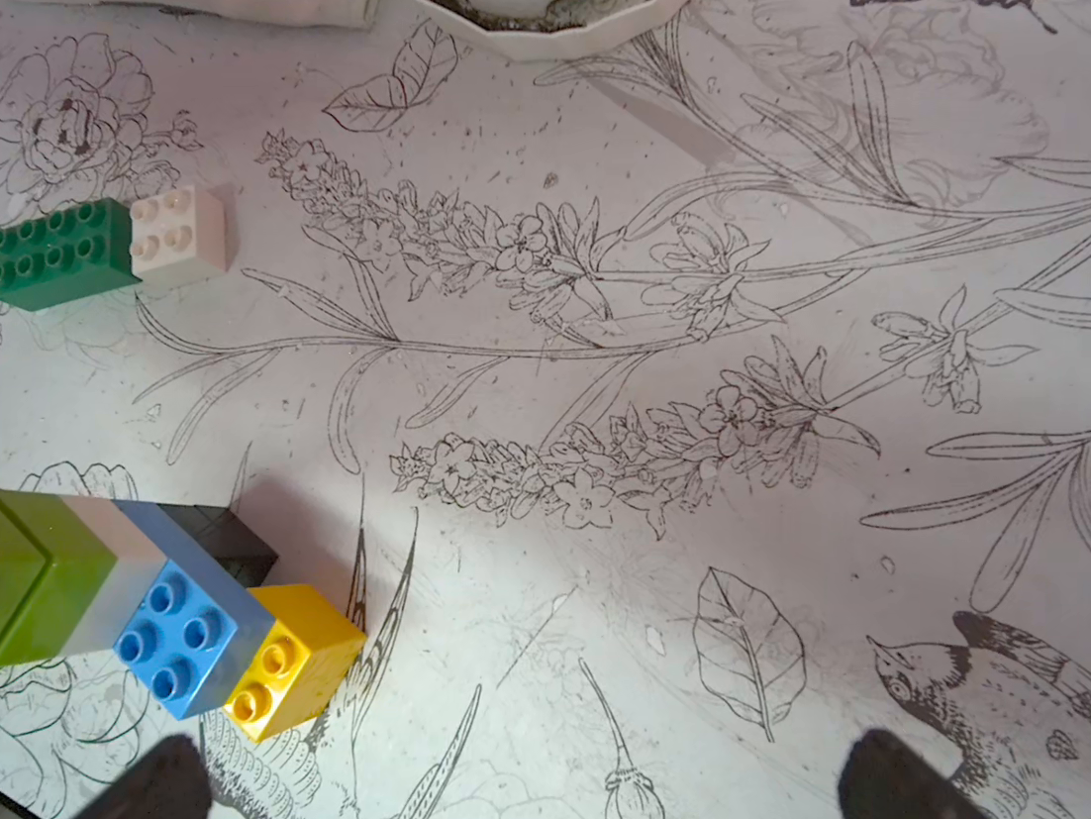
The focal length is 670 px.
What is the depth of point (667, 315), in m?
0.243
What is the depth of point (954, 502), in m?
0.210
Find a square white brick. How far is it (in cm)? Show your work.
Position in the image: (178, 226)
Opposite edges: (131, 237), (225, 235)
Apparent size = √((225 - 131)² + (237 - 235)²) = 94 px
Actual size ≈ 3.8 cm
Distance = focal length × actual size / apparent size = 670 × 3.8 / 94 = 27.1 cm
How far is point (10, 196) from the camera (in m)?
0.337
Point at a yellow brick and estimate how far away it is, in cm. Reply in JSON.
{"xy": [311, 647], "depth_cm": 21.3}
